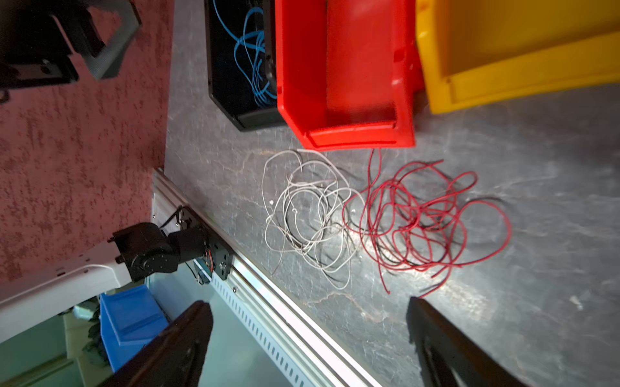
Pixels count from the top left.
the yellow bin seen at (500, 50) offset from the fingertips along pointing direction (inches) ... 5.5
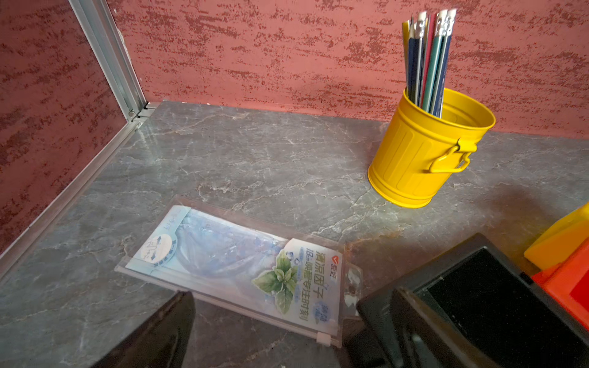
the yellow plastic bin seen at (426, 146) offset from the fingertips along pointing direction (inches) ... 5.8
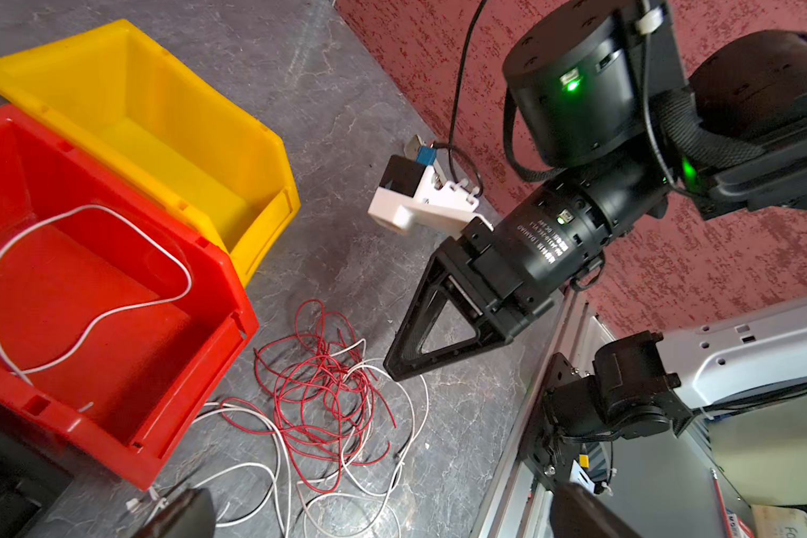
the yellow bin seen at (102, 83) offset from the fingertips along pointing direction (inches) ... 10.2
